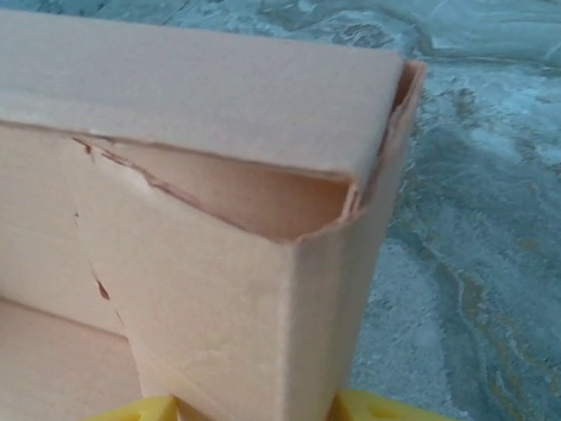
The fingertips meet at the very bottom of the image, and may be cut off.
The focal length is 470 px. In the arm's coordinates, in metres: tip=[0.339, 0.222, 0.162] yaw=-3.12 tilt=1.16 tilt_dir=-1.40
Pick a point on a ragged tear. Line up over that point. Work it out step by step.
Ragged tear: pixel (212, 196)
Spot straight below the gripper: (252, 414)
Offset right in the image ≈ 0.011 m, after correcting for the viewing angle (in raw pixels, the point is left of the landing spot)
Offset up in the image ≈ 0.013 m
Image right, in the arm's axes = (cos(yaw), sin(yaw)) = (cos(-3.12), sin(-3.12)) = (-1.000, -0.022)
Image up, in the arm's axes = (-sin(yaw), cos(yaw)) = (0.022, -1.000)
Move = offset right * image right + offset up * image up = 0.011 * (-1.000, -0.022) + 0.013 * (0.022, -1.000) = (-0.011, -0.013) m
New position = tip + move = (0.339, 0.222) + (-0.011, -0.013) = (0.328, 0.209) m
Distance to move = sqrt((-0.011)^2 + (-0.013)^2) = 0.017 m
Already lined up (within 0.02 m)? 0.017 < 0.02, so yes
